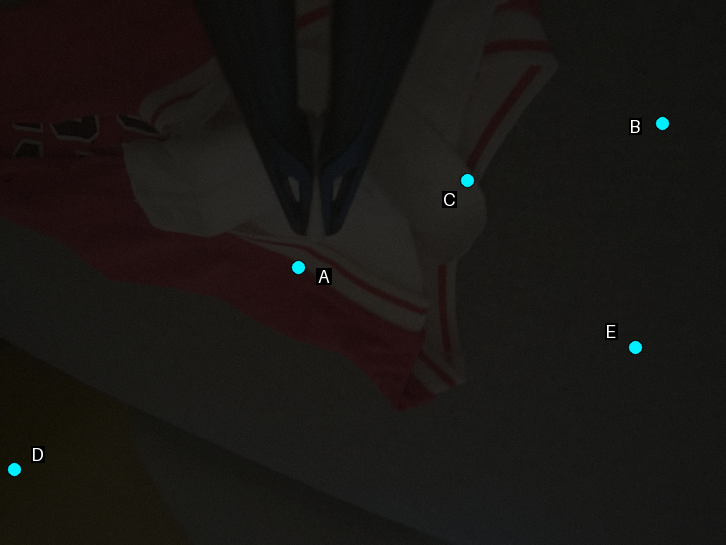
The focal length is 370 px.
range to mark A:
17.4 centimeters.
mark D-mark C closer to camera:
Mark C.
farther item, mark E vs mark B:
Mark E.
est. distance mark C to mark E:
10.6 centimeters.
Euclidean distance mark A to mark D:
65.7 centimeters.
